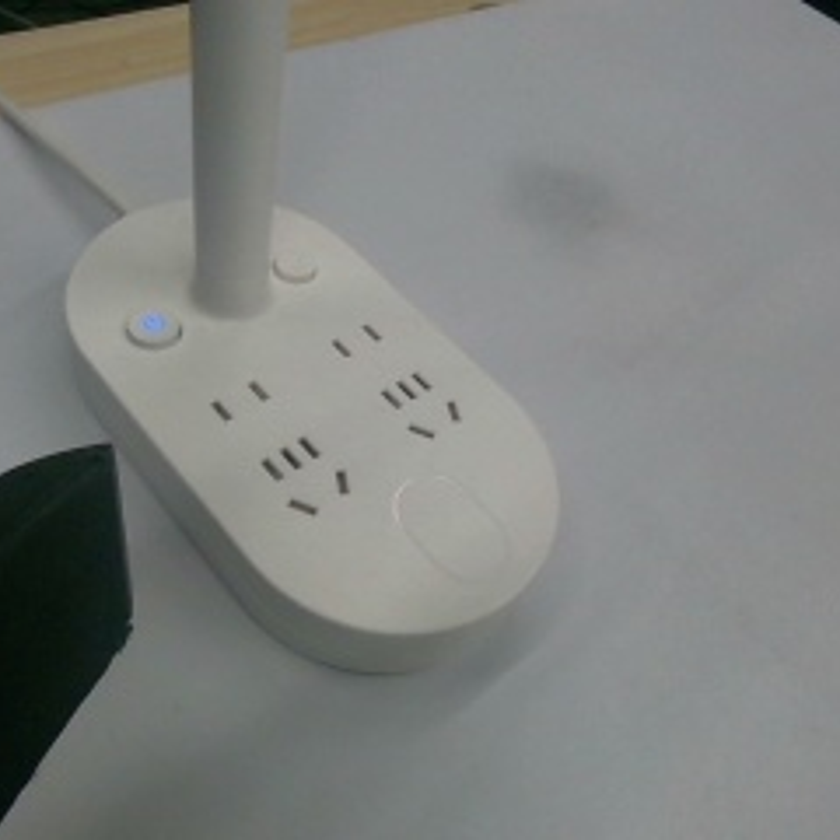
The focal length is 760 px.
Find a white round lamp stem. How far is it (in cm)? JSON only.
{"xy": [222, 257], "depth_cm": 21.8}
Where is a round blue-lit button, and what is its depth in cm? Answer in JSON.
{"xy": [155, 327], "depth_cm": 22.6}
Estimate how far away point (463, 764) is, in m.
0.199
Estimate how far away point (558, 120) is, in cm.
40.9
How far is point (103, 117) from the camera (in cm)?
33.0
